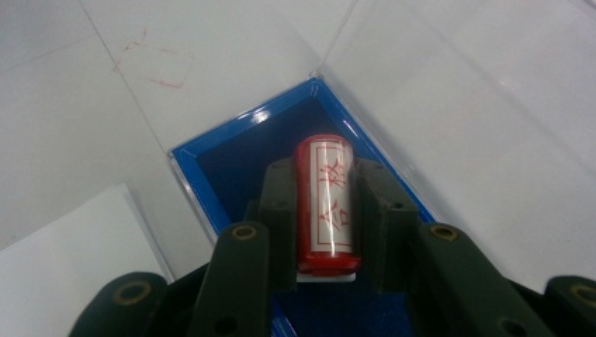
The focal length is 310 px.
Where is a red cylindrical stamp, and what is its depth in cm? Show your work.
Position in the image: (324, 155)
Opposite edges: (324, 135), (329, 275)
Size in the image = √((329 − 324)² + (275 − 135)²) = 140 px
Physical size ≈ 4.3 cm
Depth = focal length × physical size / size in the image = 310 × 4.3 / 140 = 9.5 cm
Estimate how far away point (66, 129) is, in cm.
16.2
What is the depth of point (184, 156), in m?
0.140
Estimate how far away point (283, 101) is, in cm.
15.3
